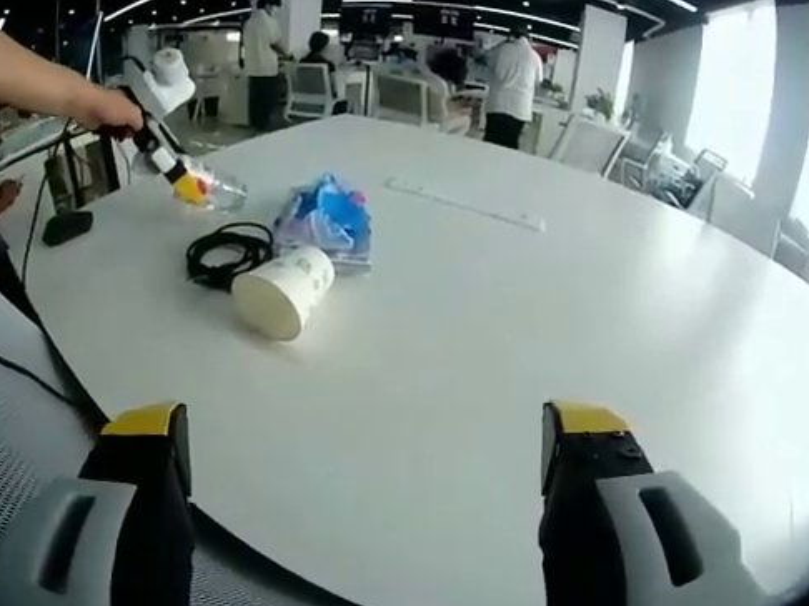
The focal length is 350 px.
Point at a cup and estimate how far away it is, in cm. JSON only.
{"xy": [277, 295], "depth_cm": 28.7}
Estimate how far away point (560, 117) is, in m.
2.605
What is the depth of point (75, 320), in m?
0.291
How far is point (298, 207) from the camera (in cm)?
49.6
